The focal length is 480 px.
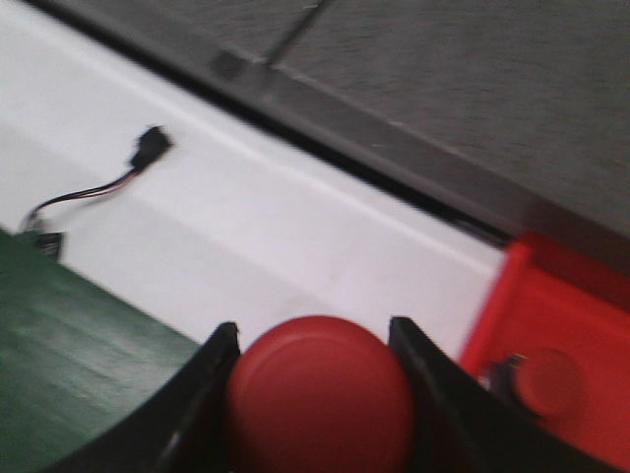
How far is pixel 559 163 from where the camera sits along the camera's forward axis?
1.009ft

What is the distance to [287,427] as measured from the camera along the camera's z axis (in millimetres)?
84

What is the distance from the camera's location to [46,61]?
0.459 m

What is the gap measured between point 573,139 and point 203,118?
29.3 cm

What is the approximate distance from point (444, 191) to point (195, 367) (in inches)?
11.48

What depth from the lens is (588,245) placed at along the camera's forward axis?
0.312 m

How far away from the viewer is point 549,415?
0.871 feet

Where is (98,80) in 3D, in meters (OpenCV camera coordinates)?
(-0.197, -0.134, 0.452)

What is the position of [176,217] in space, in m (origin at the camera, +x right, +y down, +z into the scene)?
(-0.108, -0.006, 0.386)

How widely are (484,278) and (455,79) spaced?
150mm

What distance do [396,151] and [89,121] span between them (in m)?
0.276

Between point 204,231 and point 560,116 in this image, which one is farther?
point 204,231

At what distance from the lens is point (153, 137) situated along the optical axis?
0.406m

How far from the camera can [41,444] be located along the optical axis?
255 mm

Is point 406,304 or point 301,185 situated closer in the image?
point 406,304

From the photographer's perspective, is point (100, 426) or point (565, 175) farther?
point (565, 175)

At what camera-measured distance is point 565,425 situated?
0.326 metres
